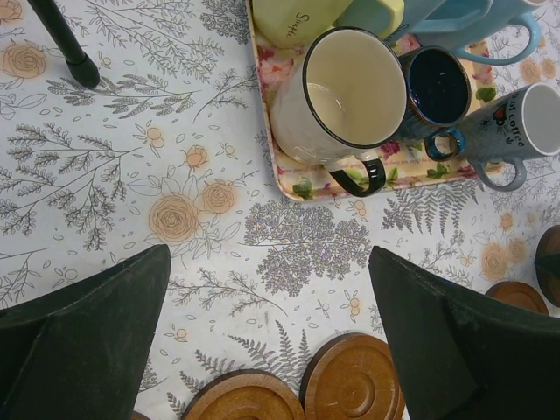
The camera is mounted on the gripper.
Operator: Of the right or left border of the picture, which does the shiny black curved handle at (374,166) sit away from?
Robot: left
Operator: Which side of the shiny black curved handle at (374,166) is its near side to the gripper, right or left, as the camera sees it?
Robot: left
